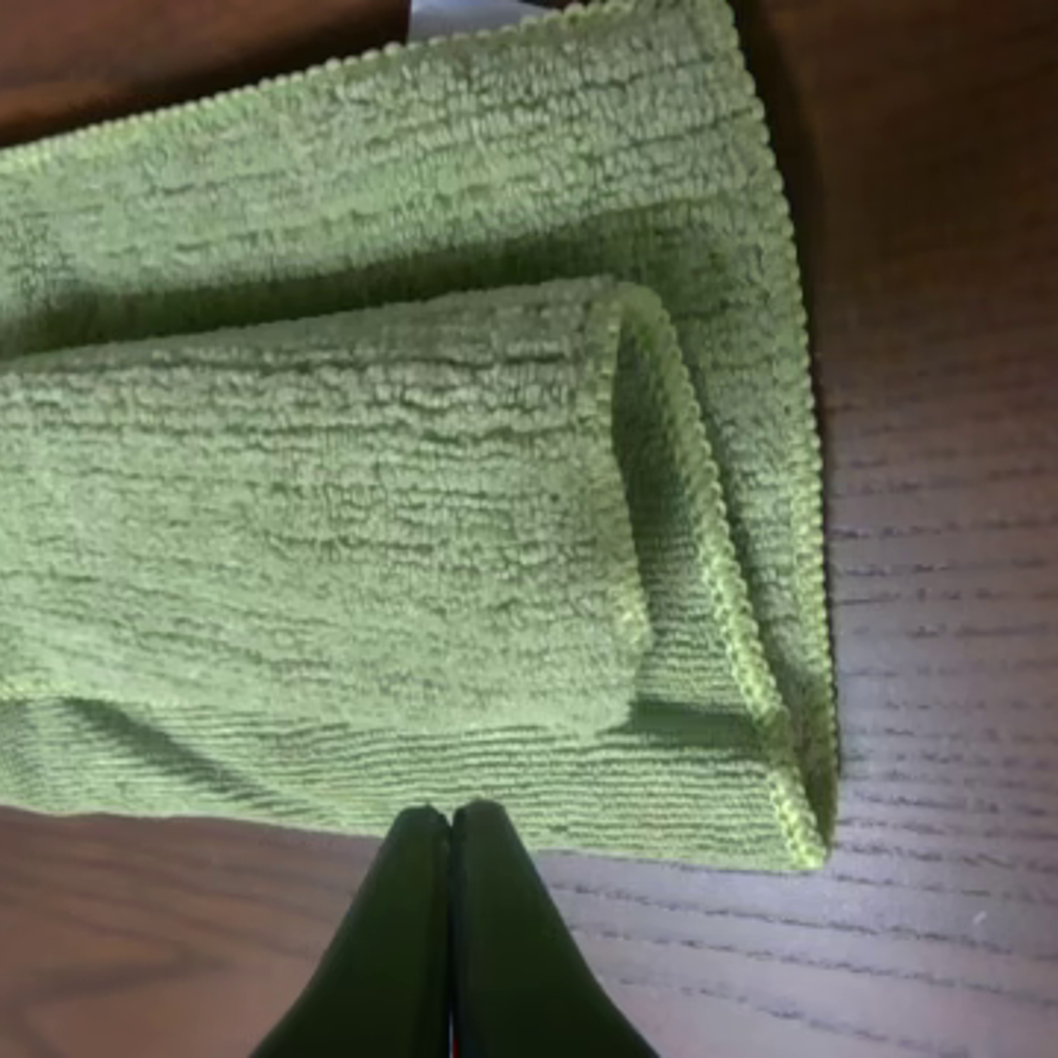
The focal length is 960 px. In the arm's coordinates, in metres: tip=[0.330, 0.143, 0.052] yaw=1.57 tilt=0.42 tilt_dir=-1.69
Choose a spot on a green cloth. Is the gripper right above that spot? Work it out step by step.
Green cloth: at (221, 436)
Where the gripper would land: (558, 683)
Error right in the image ≈ -0.049 m
Error up in the image ≈ 0.030 m
Image right, in the arm's axes = (cos(yaw), sin(yaw)) = (cos(1.57), sin(1.57)) = (0.001, 1.000)
Image up, in the arm's axes = (-sin(yaw), cos(yaw)) = (-1.000, 0.001)
Move = error right × image right + error up × image up = -0.049 × (0.001, 1.000) + 0.030 × (-1.000, 0.001) = (-0.030, -0.049) m
Target = tip + move = (0.330, 0.143) + (-0.030, -0.049) = (0.300, 0.094) m
Length of the move = √((-0.030)² + (-0.049)²) = 0.057 m
Lined up (within 0.02 m)? 0.057 ≥ 0.02, so no
